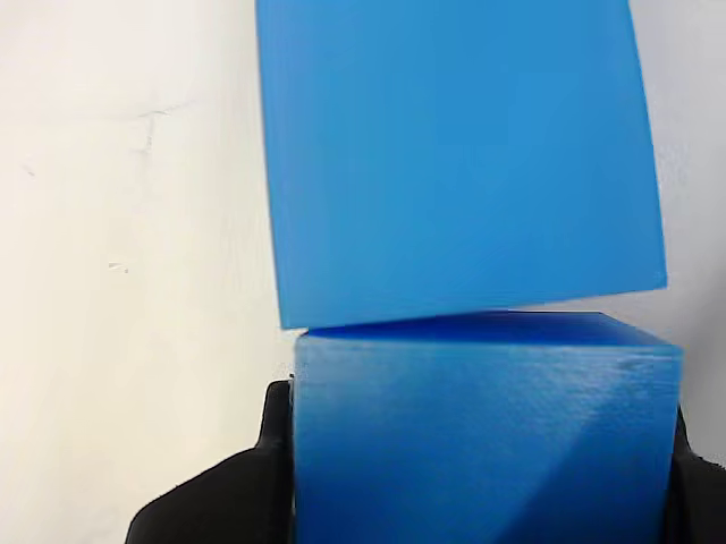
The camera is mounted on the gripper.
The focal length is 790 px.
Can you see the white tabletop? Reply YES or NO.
YES
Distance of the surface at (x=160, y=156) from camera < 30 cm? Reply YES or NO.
YES
